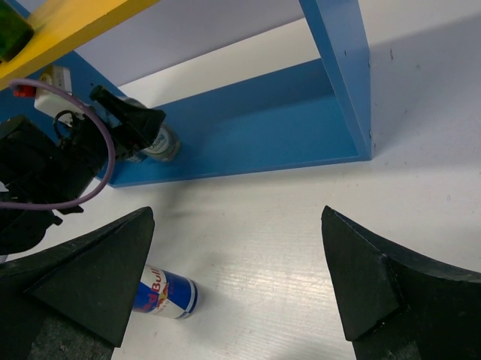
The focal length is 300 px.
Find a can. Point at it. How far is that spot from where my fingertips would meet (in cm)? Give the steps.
Where the fingertips would meet: pixel (235, 215), depth ≈ 14.9 cm
Can: pixel (166, 294), depth ≈ 34.5 cm
Ahead = object depth − fingertip depth = 34.5 − 14.9 = 19.6 cm
Right of the fingertips ≈ -8.9 cm
Down from the fingertips ≈ 11.8 cm
Distance = √(ahead² + right² + down²) = √(19.6² + (-8.9)² + 11.8²) = 24.5 cm
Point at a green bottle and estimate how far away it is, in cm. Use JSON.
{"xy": [16, 30], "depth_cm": 36.6}
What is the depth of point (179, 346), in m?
0.369
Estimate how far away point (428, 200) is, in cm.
30.7
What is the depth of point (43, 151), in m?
0.346
